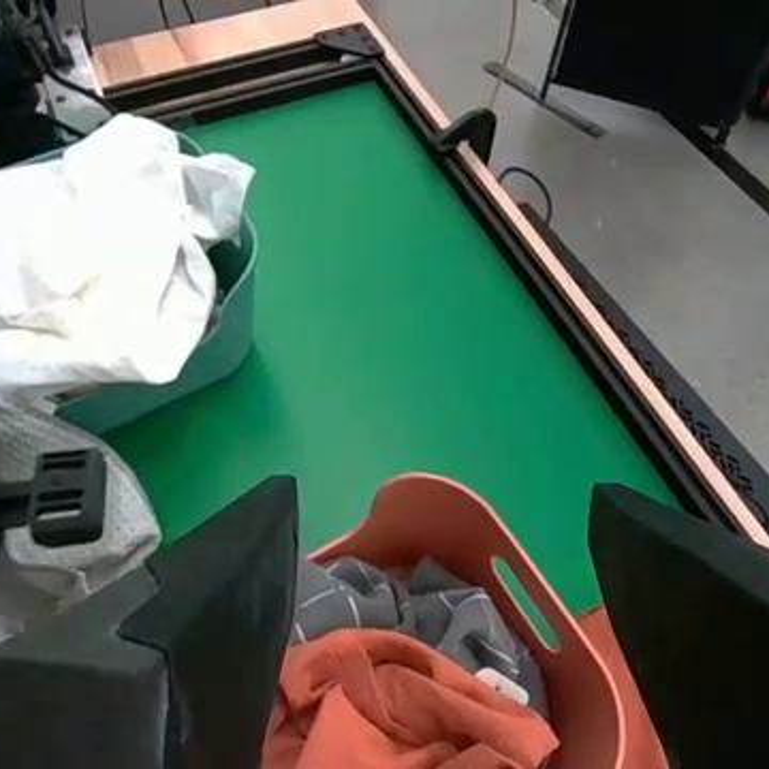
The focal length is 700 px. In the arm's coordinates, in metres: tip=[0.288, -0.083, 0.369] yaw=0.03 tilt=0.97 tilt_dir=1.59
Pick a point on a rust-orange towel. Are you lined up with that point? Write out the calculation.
Rust-orange towel: at (383, 708)
Going straight down, the gripper lands at: (393, 751)
Offset right in the image ≈ -0.004 m
Offset up in the image ≈ 0.020 m
Image right, in the arm's axes = (cos(yaw), sin(yaw)) = (cos(0.03), sin(0.03)) = (1.000, 0.030)
Image up, in the arm's axes = (-sin(yaw), cos(yaw)) = (-0.030, 1.000)
Move = offset right · image right + offset up · image up = -0.004 · (1.000, 0.030) + 0.020 · (-0.030, 1.000) = (-0.005, 0.020) m
Goal = tip + move = (0.288, -0.083) + (-0.005, 0.020) = (0.283, -0.063) m
Length of the move = √((-0.005)² + 0.020²) = 0.021 m
Lined up (within 0.02 m)? 0.021 ≥ 0.02, so no
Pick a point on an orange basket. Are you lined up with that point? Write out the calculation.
Orange basket: at (430, 522)
Going straight down, the gripper lands at: (393, 751)
Offset right in the image ≈ 0.023 m
Offset up in the image ≈ 0.125 m
Image right, in the arm's axes = (cos(yaw), sin(yaw)) = (cos(0.03), sin(0.03)) = (1.000, 0.030)
Image up, in the arm's axes = (-sin(yaw), cos(yaw)) = (-0.030, 1.000)
Move = offset right · image right + offset up · image up = 0.023 · (1.000, 0.030) + 0.125 · (-0.030, 1.000) = (0.019, 0.126) m
Goal = tip + move = (0.288, -0.083) + (0.019, 0.126) = (0.307, 0.043) m
Length of the move = √(0.019² + 0.126²) = 0.127 m
Lined up (within 0.02 m)? 0.127 ≥ 0.02, so no
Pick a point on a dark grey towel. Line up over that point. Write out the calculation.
Dark grey towel: at (430, 607)
Going straight down, the gripper lands at: (393, 751)
Offset right in the image ≈ 0.022 m
Offset up in the image ≈ 0.078 m
Image right, in the arm's axes = (cos(yaw), sin(yaw)) = (cos(0.03), sin(0.03)) = (1.000, 0.030)
Image up, in the arm's axes = (-sin(yaw), cos(yaw)) = (-0.030, 1.000)
Move = offset right · image right + offset up · image up = 0.022 · (1.000, 0.030) + 0.078 · (-0.030, 1.000) = (0.020, 0.079) m
Goal = tip + move = (0.288, -0.083) + (0.020, 0.079) = (0.308, -0.004) m
Length of the move = √(0.020² + 0.079²) = 0.081 m
Lined up already (within 0.02 m)? 0.081 ≥ 0.02, so no
